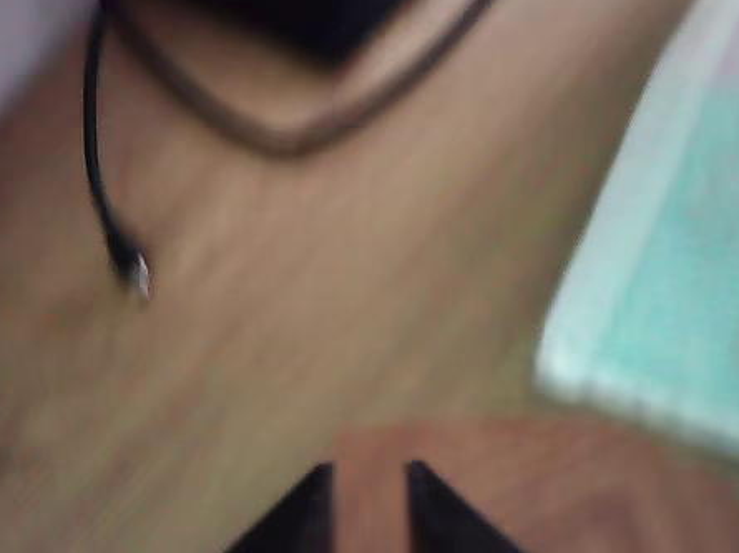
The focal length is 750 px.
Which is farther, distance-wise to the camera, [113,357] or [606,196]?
[113,357]

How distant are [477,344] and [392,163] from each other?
7.5 cm

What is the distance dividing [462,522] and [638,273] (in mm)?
102

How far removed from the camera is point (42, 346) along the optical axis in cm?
26.7

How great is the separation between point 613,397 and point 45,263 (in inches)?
8.66

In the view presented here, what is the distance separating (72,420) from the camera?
0.24m

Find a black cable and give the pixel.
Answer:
[92, 155]

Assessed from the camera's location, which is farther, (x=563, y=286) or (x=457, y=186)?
(x=457, y=186)

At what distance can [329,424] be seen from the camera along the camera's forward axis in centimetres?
20.4

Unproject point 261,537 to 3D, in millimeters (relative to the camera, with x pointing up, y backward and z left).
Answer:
(-36, -100, 15)

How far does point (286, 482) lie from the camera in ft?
0.66

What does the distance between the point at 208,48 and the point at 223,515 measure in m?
0.20

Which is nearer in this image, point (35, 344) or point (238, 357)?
point (238, 357)

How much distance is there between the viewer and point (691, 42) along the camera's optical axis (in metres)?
0.22

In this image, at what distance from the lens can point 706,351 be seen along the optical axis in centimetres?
17.0

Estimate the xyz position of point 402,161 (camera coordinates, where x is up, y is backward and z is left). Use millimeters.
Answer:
(37, -244, -11)

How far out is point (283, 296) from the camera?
0.23m

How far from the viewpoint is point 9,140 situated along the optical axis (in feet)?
1.15
